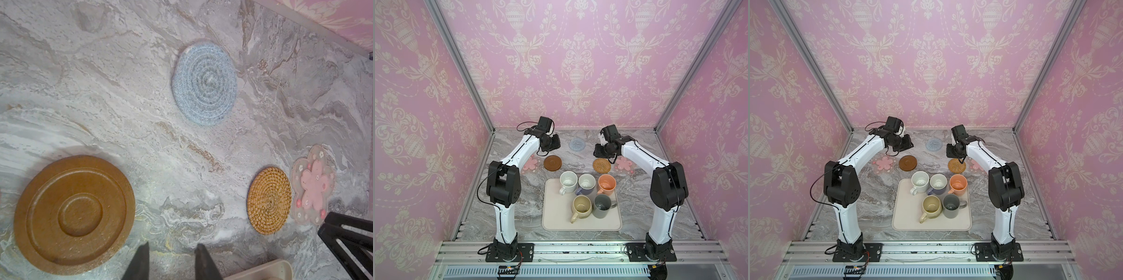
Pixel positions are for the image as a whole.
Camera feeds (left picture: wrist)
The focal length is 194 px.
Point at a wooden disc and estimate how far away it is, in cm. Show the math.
Position in the image: (73, 213)
Endpoints: (35, 176), (113, 254)
Size in pixels = √((113 - 35)² + (254 - 176)²) = 110 px
Physical size ≈ 10.8 cm
Depth = focal length × physical size / size in pixels = 194 × 10.8 / 110 = 19.0 cm
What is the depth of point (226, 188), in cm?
29.2
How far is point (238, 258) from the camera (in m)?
0.307
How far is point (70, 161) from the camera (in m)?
0.188
